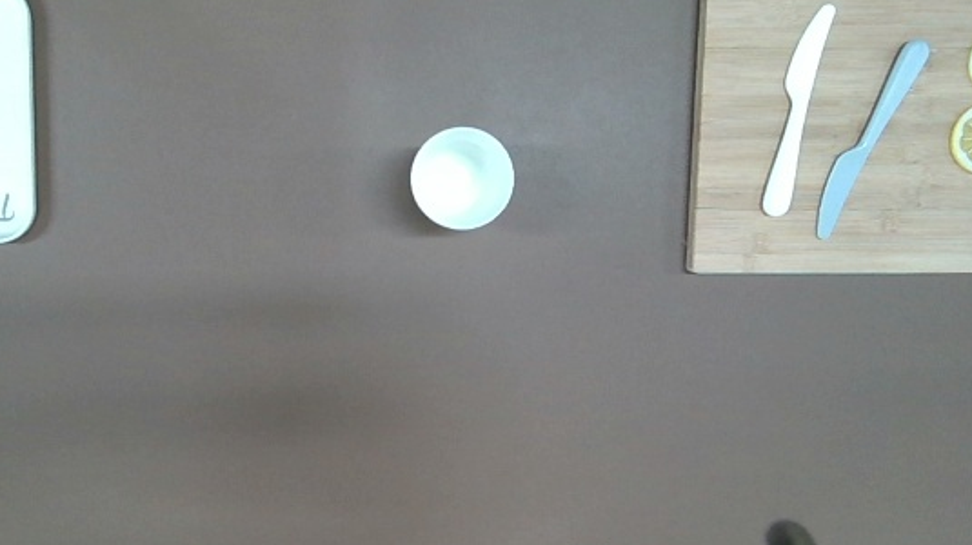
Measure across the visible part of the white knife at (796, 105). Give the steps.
Actual span ~ 16.7 cm
Edges: (770, 215), (818, 12)
Span in pixels = sqrt((818 - 770)**2 + (215 - 12)**2) = 209 px
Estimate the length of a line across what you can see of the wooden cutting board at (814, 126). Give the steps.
Actual span ~ 21.5 cm
Edges: (694, 126), (952, 126)
Span in pixels = 952 - 694 = 258 px
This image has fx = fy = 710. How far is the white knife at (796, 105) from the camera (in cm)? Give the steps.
Depth = focal length * actual span / span in pixels = 710 * 16.7 / 209 = 56.7 cm
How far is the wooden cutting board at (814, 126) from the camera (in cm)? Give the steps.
Depth = focal length * actual span / span in pixels = 710 * 21.5 / 258 = 59.2 cm
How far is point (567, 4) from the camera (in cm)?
58.4
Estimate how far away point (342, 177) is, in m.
0.61
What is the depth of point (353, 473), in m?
0.64
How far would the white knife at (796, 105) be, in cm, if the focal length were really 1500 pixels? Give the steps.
Depth = focal length * actual span / span in pixels = 1500 * 16.7 / 209 = 119.9 cm
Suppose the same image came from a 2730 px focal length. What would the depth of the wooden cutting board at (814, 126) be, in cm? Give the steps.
Depth = focal length * actual span / span in pixels = 2730 * 21.5 / 258 = 227.5 cm
